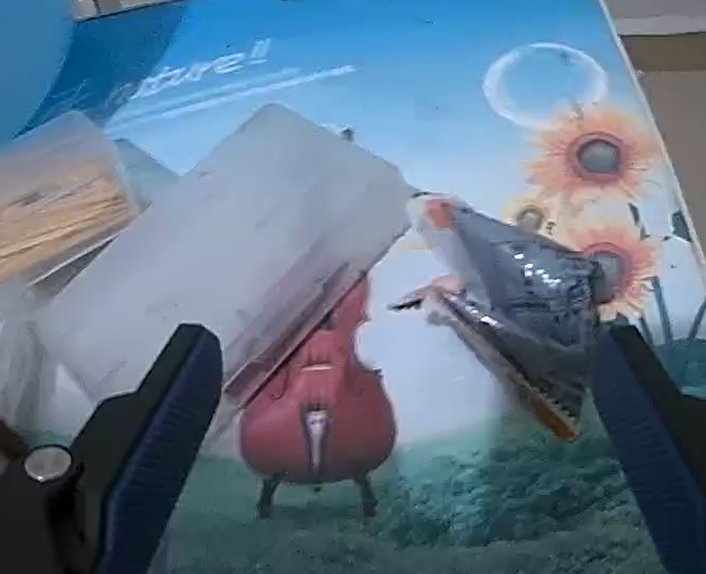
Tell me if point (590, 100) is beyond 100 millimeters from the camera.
yes

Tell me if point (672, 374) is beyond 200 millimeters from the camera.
no

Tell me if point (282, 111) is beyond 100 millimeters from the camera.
yes

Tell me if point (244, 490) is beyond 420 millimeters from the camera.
no

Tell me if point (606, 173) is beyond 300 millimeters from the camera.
no

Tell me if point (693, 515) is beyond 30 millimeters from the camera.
yes

